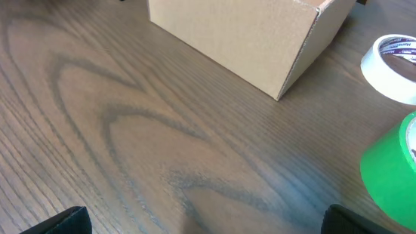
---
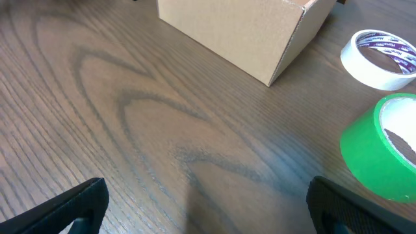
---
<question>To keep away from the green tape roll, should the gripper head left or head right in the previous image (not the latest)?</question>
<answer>left</answer>
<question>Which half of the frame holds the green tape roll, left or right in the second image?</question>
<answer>right</answer>
